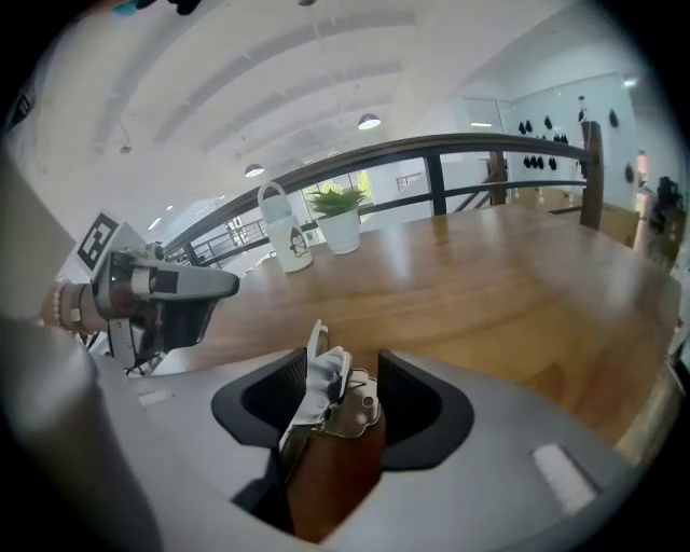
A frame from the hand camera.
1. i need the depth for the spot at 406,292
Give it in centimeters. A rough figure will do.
21 cm
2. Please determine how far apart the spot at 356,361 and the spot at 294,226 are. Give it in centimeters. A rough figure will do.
31 cm
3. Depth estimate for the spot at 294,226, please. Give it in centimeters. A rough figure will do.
36 cm
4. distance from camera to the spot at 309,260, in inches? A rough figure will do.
16 in
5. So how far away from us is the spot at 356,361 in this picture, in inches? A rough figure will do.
6 in
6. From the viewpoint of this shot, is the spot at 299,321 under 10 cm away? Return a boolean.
false
